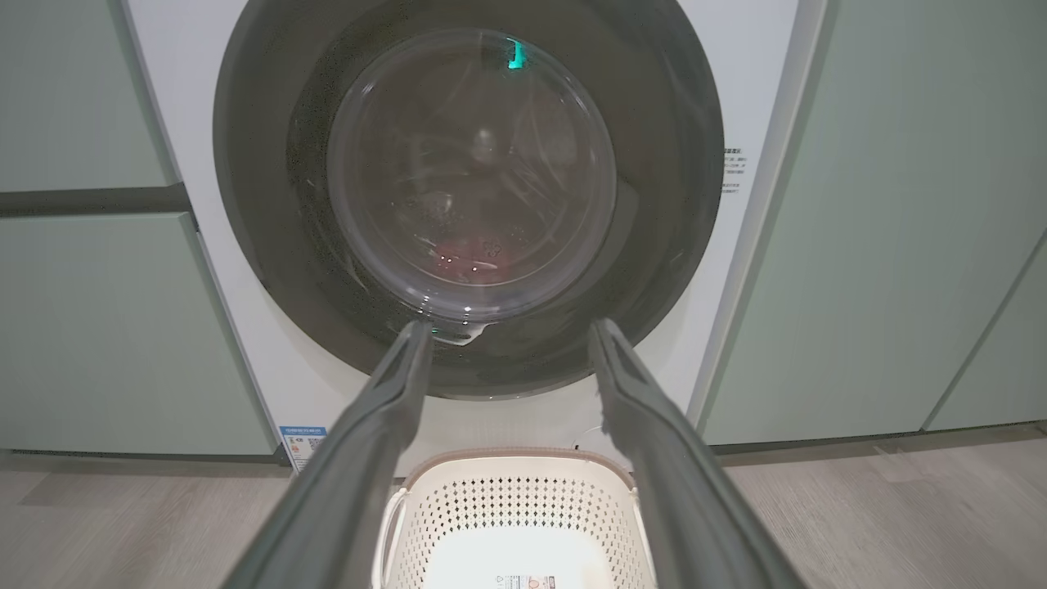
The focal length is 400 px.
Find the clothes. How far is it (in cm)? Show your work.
Pixel: (468, 255)
Endpoints: (434, 263), (512, 257)
Span in the image = √((512 − 434)² + (263 − 257)²) = 78 px
True span ≈ 9.4 cm
Distance = focal length × true span / span in the image = 400 × 9.4 / 78 = 48.2 cm
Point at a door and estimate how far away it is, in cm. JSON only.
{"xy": [511, 326], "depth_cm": 47.1}
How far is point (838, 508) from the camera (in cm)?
61.4
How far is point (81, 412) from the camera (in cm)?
55.7
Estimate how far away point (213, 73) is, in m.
0.347
